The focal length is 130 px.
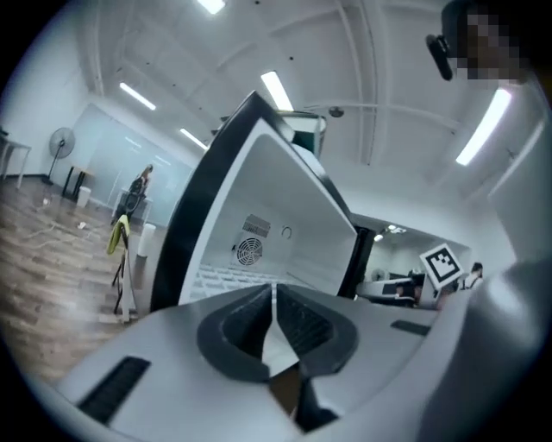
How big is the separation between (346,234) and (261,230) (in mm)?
246

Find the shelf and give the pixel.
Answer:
(226, 278)

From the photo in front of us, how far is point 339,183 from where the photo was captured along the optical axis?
2626 mm

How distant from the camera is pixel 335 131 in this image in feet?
7.11

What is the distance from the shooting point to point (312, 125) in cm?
13.0

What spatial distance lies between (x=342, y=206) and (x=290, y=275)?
303 millimetres

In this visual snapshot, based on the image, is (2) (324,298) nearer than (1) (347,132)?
Yes

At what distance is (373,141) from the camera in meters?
1.81

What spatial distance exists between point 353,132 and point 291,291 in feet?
9.63

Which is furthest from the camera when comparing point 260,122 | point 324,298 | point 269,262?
point 269,262

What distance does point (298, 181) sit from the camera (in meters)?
0.18

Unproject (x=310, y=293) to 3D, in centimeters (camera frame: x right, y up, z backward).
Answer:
(2.6, -5.4, -8.6)

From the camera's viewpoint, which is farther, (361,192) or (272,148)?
(361,192)

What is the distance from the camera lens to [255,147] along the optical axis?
0.13 m

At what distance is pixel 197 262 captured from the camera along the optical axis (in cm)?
8.8

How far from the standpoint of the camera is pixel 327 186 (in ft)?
0.62

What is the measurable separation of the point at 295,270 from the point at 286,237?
11.7 cm

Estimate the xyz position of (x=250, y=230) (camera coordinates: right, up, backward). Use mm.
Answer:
(-69, -29, -351)
